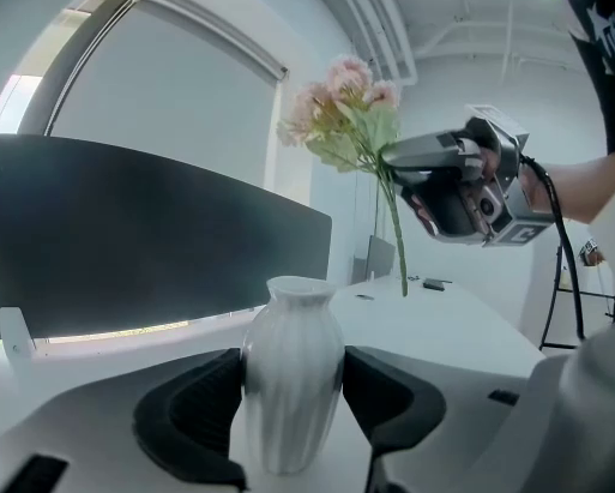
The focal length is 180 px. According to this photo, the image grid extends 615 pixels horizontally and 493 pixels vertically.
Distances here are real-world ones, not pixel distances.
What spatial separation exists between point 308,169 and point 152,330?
601 mm

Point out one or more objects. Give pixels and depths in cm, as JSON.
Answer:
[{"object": "vase", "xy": [291, 364], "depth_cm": 6.4}]

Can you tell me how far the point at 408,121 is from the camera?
5.177 feet

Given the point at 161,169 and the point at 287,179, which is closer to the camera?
the point at 161,169

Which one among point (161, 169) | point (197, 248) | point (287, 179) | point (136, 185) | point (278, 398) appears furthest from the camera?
point (287, 179)

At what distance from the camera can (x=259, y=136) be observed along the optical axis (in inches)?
25.22

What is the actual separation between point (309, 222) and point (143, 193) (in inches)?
14.18

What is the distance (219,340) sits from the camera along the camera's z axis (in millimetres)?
224

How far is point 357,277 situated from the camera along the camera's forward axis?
3.641ft

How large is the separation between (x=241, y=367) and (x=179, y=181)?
244 millimetres

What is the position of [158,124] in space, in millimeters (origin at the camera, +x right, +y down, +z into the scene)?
(-382, -338, 343)

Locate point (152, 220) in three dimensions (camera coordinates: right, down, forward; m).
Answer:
(-0.192, -0.037, 0.181)

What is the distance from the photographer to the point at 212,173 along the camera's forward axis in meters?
0.245

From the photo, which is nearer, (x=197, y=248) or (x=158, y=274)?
(x=158, y=274)

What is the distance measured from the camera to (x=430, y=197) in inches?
6.80

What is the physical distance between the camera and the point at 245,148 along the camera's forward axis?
59.1cm

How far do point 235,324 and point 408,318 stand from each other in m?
0.390

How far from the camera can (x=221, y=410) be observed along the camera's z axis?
0.053 metres
